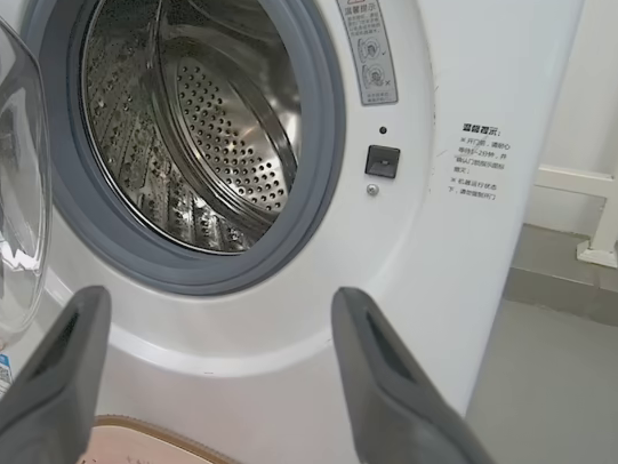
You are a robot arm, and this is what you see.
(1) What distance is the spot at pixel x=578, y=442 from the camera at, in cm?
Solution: 89.3 centimeters
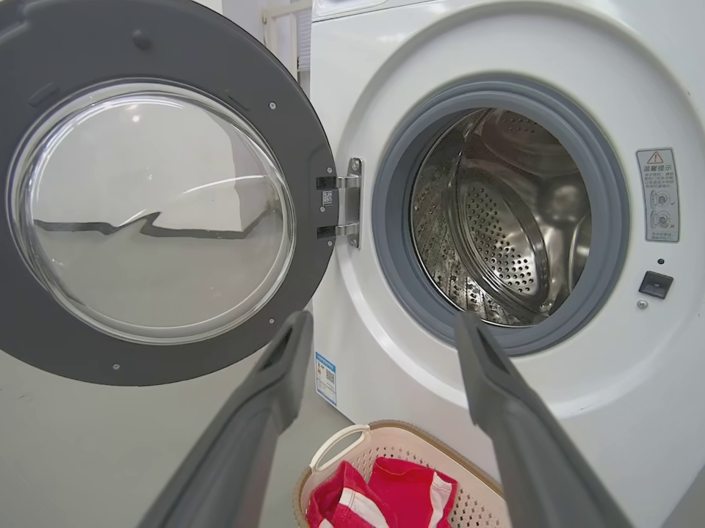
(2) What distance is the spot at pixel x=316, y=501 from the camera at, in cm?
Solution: 48.3 centimeters
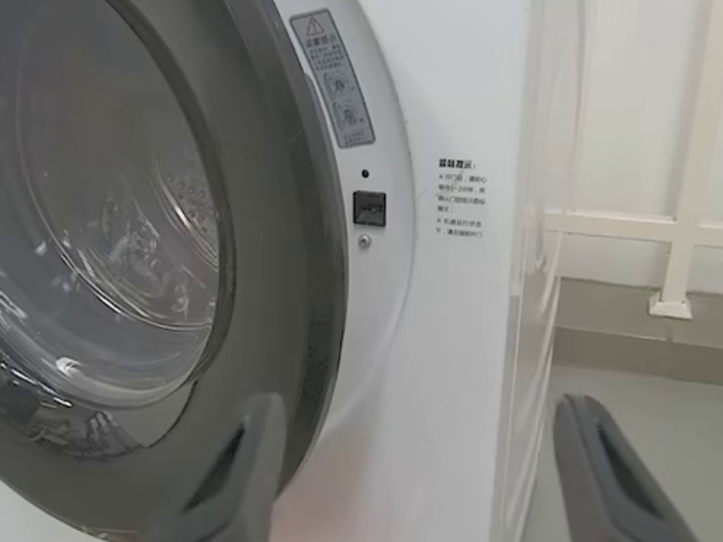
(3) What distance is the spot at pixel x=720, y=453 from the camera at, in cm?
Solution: 103.1 centimeters
